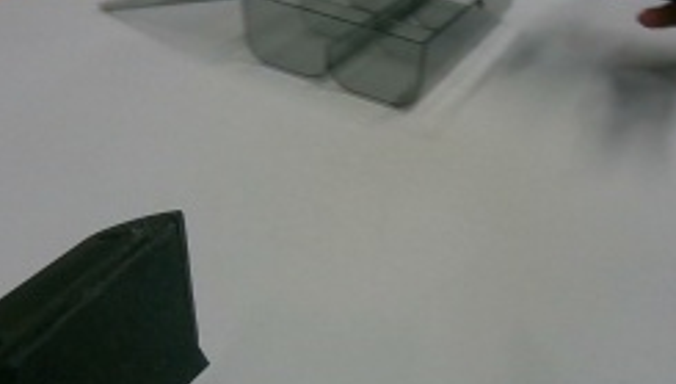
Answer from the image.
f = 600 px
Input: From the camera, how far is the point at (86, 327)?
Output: 7.1 cm.
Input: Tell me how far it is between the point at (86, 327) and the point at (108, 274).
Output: 0.7 cm.
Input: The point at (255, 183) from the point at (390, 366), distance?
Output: 12.2 cm.
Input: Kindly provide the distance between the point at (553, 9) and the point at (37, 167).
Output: 41.2 cm.
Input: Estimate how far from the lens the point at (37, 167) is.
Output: 30.4 cm.
